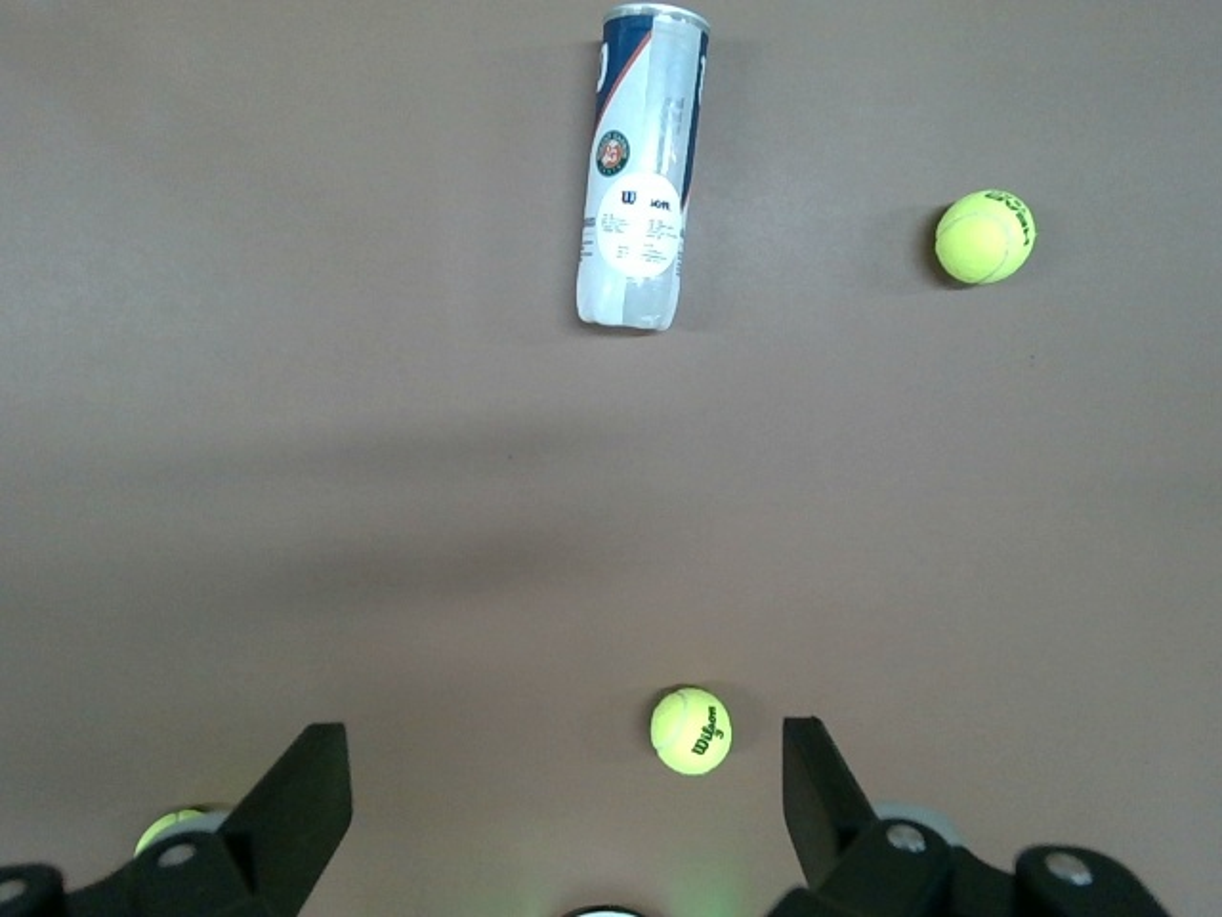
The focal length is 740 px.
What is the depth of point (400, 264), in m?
0.58
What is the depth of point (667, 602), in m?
0.63
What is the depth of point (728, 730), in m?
0.60
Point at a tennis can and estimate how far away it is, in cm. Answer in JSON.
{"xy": [644, 170], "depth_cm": 49.9}
